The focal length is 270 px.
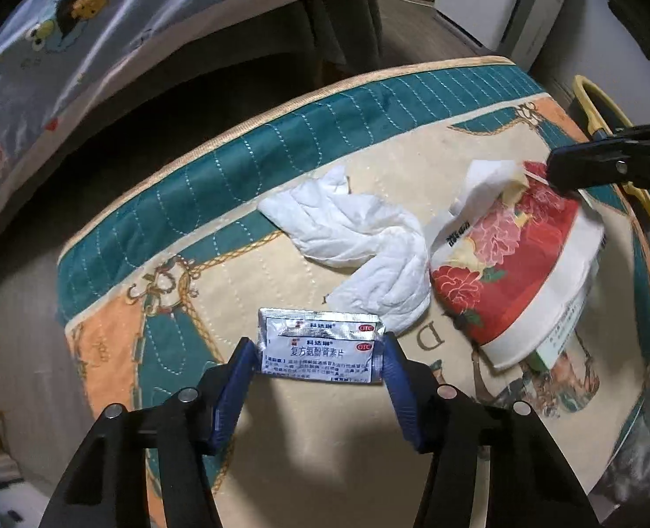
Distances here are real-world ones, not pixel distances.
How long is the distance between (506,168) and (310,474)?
0.178m

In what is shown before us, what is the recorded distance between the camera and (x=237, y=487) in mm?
98

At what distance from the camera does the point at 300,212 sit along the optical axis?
0.456 feet

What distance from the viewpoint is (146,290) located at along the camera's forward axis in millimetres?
130

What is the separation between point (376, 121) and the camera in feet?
0.524

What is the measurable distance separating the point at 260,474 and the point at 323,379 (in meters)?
0.062

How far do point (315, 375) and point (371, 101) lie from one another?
174 millimetres

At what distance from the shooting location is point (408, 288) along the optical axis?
0.393 feet

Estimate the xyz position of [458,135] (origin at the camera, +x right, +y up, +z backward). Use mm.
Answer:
(94, 91, -159)

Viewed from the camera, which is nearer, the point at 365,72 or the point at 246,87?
the point at 365,72

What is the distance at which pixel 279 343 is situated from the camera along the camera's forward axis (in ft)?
0.381

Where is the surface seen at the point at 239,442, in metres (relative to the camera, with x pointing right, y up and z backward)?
(-0.042, -0.088, -0.108)

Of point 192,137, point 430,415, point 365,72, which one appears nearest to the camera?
point 430,415

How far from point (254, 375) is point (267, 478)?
5.6cm

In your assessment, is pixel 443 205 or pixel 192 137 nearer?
pixel 443 205

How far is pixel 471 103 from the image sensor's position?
0.170 m

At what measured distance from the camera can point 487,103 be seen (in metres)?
0.171
